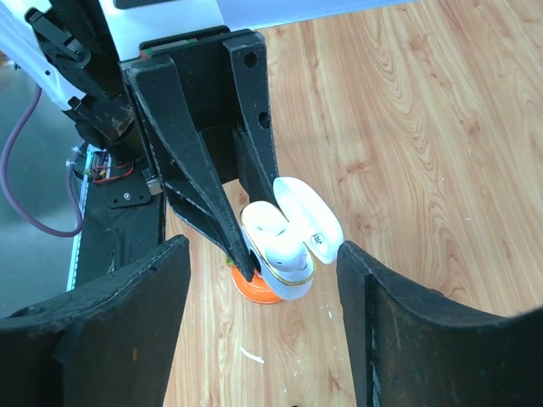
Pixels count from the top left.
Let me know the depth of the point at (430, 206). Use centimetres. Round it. 49 centimetres
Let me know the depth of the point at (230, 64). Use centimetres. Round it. 19 centimetres
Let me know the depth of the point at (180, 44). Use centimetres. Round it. 18 centimetres
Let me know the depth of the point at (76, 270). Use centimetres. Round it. 51 centimetres
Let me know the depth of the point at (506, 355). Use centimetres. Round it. 4 centimetres
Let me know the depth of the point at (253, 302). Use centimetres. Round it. 46 centimetres
